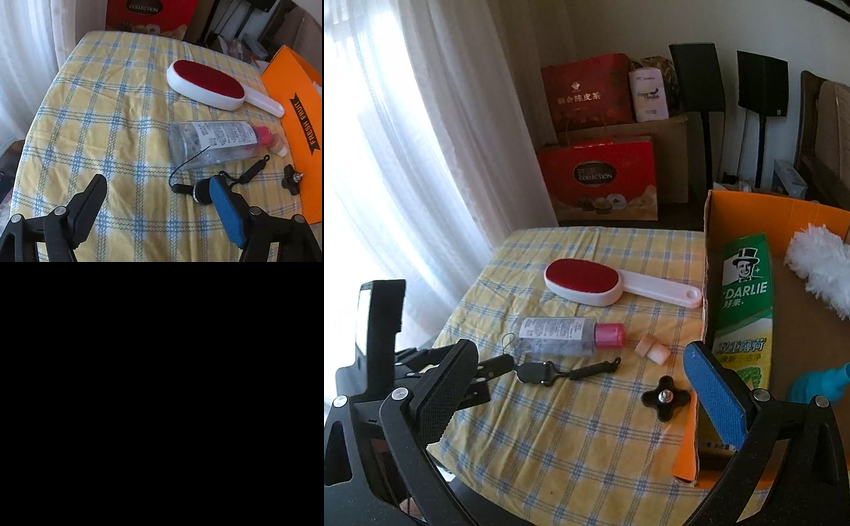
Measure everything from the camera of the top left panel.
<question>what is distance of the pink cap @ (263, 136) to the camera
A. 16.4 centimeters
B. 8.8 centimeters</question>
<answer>A. 16.4 centimeters</answer>
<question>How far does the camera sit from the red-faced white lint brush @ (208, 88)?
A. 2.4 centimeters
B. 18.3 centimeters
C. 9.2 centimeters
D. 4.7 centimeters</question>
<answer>B. 18.3 centimeters</answer>
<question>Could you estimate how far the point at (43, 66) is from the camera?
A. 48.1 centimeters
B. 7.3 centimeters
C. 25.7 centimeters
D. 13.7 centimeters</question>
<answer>C. 25.7 centimeters</answer>
